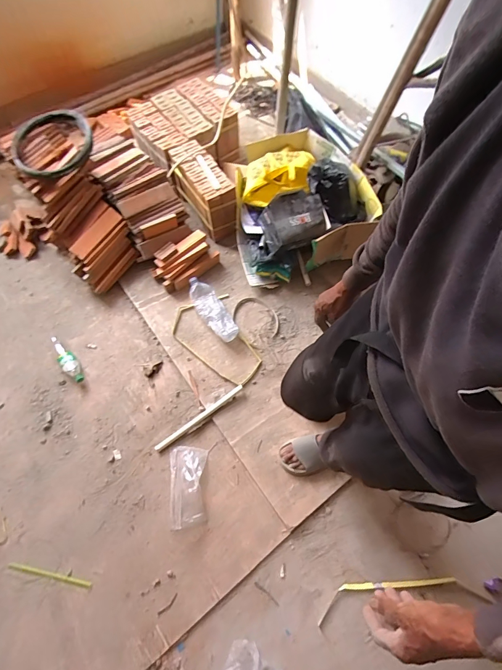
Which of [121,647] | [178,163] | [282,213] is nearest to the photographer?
[121,647]

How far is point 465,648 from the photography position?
0.385m

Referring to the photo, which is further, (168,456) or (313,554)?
(168,456)

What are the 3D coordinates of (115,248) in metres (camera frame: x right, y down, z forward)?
(-0.536, -0.341, 1.377)

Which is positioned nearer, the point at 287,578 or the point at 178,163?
the point at 287,578

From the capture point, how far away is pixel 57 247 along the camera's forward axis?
1486 millimetres

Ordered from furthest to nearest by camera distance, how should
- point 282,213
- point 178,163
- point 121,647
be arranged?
point 178,163 > point 282,213 > point 121,647

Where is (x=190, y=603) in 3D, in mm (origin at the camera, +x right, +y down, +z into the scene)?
(-173, 773, 1003)

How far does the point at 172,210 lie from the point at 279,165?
0.480m

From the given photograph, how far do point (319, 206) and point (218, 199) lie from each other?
39.4 centimetres

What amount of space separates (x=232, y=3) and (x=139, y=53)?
0.553m

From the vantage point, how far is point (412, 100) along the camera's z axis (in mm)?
1344

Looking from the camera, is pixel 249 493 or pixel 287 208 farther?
pixel 287 208

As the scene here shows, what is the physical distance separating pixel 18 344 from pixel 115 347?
0.356 meters

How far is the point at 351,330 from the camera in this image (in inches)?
20.95

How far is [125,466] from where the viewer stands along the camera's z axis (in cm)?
115.4

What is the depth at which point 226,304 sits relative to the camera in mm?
1400

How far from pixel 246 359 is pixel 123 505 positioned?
0.634 m

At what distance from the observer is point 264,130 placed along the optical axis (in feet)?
5.988

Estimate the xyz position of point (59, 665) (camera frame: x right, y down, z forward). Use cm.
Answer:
(-51.5, 88.9, 93.6)

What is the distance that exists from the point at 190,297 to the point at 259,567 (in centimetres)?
95.2

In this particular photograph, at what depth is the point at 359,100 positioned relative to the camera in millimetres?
1738

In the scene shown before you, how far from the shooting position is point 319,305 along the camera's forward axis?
2.374 feet
